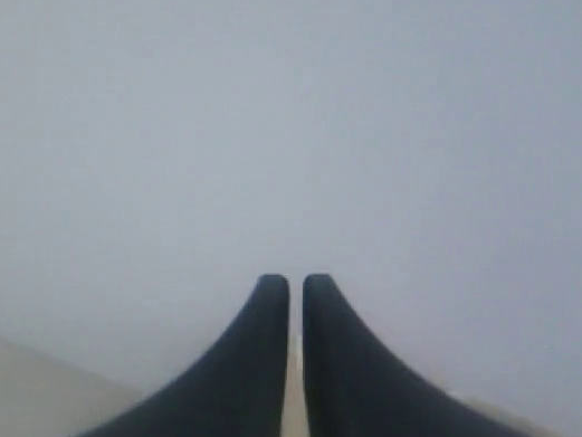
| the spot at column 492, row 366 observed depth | 68.1 centimeters |
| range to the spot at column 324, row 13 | 61.1 centimeters |
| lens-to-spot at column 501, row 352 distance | 67.8 centimeters |
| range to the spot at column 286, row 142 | 64.1 centimeters |
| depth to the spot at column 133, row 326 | 68.3 centimeters |
